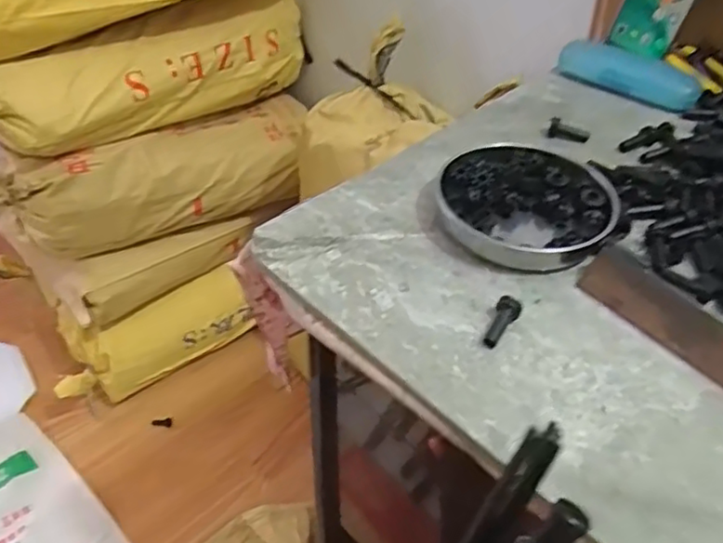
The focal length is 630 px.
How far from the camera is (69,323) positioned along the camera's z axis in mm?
1328

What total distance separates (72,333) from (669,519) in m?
1.234

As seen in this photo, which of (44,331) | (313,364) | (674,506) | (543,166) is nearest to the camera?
(674,506)

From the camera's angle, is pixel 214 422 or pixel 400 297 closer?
pixel 400 297

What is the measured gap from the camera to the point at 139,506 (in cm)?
120.6

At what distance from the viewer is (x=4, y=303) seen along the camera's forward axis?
5.118 ft

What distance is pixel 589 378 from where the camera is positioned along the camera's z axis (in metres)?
0.415

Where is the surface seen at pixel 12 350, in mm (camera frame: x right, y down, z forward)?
(-808, 182, 1465)

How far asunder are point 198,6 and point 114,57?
175 millimetres

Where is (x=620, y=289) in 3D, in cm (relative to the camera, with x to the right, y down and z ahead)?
(18.8, 1.3, 45.9)

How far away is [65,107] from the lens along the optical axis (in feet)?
3.441

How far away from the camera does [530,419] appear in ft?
1.285

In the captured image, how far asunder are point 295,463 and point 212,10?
0.866 m

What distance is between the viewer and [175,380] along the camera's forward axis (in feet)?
4.525

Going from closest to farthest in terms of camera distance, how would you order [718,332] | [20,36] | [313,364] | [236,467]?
[718,332]
[313,364]
[20,36]
[236,467]

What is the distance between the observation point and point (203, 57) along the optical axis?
3.805ft

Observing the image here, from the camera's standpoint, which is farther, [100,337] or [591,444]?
[100,337]

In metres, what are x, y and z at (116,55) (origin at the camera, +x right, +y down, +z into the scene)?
(-0.411, -0.363, 1.062)

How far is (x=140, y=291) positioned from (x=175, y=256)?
0.097m

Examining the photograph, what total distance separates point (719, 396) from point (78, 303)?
3.526 feet

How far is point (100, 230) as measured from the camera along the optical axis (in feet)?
3.721

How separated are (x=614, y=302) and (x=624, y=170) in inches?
6.79

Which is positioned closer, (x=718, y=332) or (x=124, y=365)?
(x=718, y=332)
